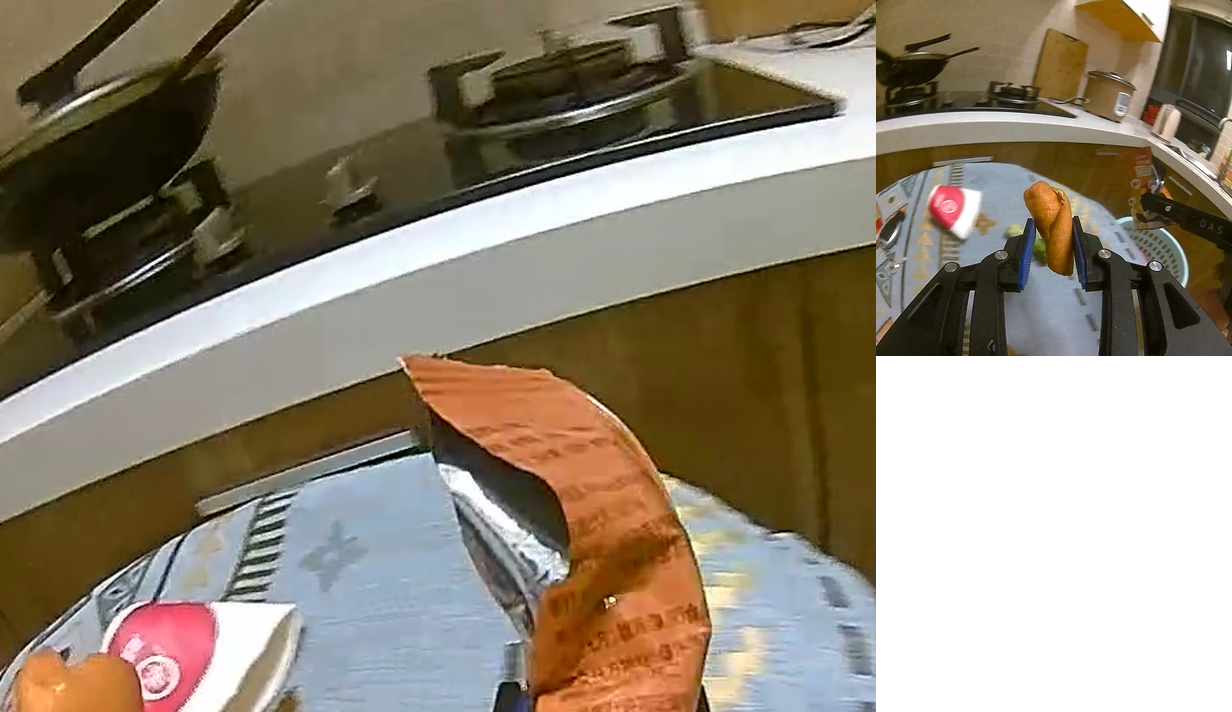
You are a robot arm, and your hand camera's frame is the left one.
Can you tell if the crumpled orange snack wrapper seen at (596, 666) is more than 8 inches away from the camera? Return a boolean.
False
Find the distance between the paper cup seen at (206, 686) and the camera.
11.8 inches.
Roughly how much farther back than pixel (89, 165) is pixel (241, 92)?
12.9 inches.
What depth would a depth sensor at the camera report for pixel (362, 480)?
16.7 inches.
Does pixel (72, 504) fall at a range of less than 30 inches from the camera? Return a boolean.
True
